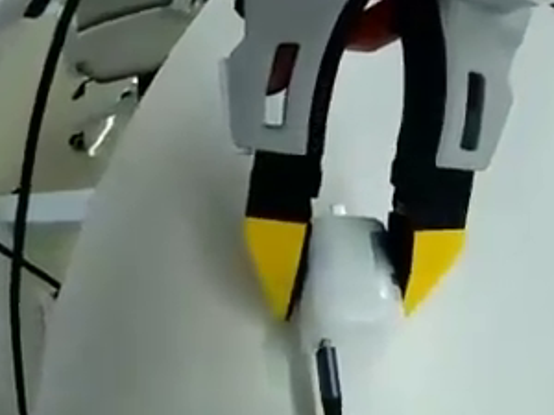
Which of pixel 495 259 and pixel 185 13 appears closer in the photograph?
pixel 495 259

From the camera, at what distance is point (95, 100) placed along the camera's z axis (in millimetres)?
1562

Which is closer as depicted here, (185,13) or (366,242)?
(366,242)

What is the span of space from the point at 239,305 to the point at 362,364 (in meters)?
0.057

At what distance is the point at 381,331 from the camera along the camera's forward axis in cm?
13.0

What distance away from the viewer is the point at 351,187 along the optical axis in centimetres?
21.9

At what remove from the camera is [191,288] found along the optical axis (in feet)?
0.541

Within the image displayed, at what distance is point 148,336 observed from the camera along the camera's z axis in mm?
147

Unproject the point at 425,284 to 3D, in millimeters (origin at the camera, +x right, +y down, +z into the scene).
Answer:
(57, 29, 140)

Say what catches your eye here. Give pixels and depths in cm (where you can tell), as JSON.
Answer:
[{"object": "white charger adapter", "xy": [348, 286], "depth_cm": 13.4}, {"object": "Type-C cable", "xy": [327, 384]}]

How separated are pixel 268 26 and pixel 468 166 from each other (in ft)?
0.265

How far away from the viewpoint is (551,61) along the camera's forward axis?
1.696ft

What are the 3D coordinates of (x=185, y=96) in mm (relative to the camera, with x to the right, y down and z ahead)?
(-68, -82, 273)

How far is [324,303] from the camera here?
130mm

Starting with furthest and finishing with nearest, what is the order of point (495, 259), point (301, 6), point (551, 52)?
point (551, 52) → point (495, 259) → point (301, 6)

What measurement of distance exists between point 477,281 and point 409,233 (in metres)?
0.075

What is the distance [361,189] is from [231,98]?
4.77 inches

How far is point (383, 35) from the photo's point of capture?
13.5 centimetres
